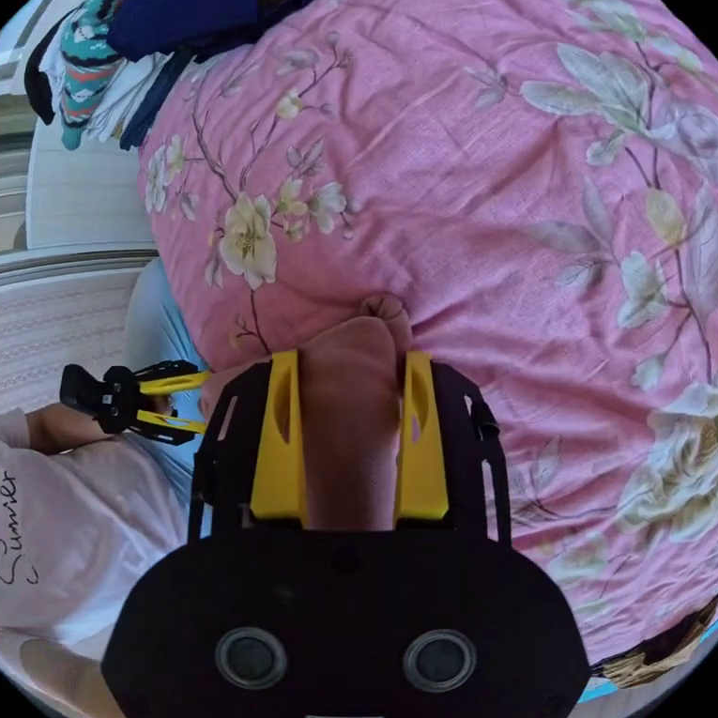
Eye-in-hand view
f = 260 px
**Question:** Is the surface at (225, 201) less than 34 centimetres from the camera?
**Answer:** yes

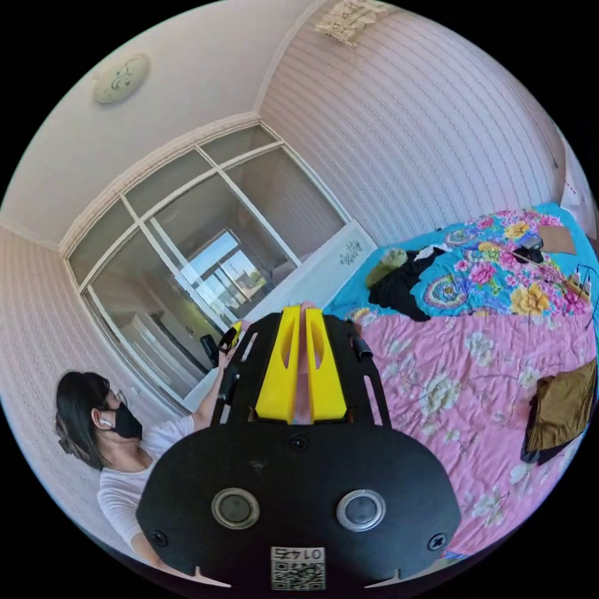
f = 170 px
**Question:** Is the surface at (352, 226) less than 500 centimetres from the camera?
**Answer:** yes

